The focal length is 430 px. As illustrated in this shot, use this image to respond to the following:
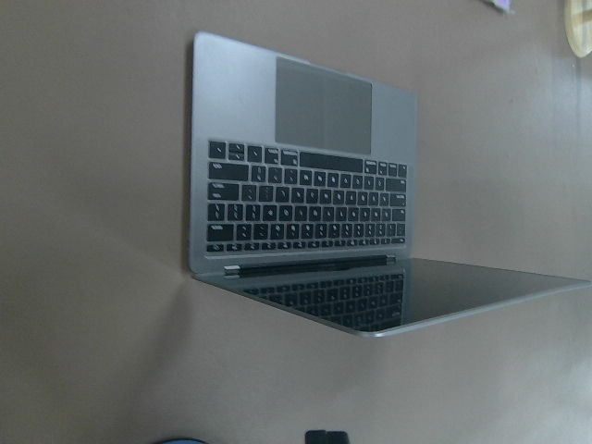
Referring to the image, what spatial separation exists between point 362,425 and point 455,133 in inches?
16.46

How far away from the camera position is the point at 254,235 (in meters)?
0.408

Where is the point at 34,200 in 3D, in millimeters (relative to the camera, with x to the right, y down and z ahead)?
(-186, -17, 305)

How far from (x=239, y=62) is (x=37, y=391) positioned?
0.313 metres

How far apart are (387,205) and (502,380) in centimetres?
43.2

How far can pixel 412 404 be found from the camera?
58.1 centimetres

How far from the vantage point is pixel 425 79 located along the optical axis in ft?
1.895

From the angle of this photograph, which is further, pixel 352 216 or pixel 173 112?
pixel 352 216

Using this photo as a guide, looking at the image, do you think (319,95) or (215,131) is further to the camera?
(319,95)

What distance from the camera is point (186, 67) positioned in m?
0.371

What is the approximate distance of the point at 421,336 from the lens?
589mm

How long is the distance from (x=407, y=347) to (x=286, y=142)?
324 millimetres

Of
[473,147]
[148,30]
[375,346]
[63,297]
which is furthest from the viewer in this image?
[473,147]

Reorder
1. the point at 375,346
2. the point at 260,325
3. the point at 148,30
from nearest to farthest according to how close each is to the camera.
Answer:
1. the point at 148,30
2. the point at 260,325
3. the point at 375,346

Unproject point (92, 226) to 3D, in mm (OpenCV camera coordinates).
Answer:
(-156, 1, 329)

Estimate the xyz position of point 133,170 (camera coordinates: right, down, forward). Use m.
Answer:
(-0.131, -0.043, 0.347)

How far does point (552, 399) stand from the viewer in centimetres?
86.3

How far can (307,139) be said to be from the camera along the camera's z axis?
0.444 meters

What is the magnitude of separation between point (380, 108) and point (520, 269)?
0.444m

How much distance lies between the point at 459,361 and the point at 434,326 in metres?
0.091

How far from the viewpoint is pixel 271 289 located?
320 millimetres

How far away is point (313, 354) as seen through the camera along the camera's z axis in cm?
47.0

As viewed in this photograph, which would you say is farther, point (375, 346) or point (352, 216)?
point (375, 346)
